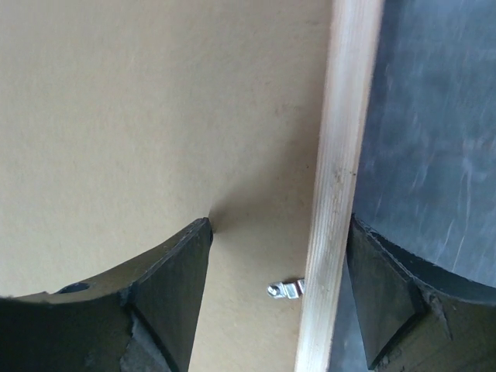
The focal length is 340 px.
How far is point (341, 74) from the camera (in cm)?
13.2
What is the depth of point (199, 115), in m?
0.146
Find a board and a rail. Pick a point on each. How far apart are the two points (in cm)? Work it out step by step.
Board: at (124, 116), depth ≈ 15.0 cm
Rail: at (345, 132), depth ≈ 13.7 cm
Gap across the image ≈ 9.7 cm
Depth gap = 15.0 - 13.7 = 1.3 cm
Straight-line distance = √(gap across the image² + depth gap²) = √(9.7² + 1.3²) = 9.8 cm
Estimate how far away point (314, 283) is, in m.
0.159
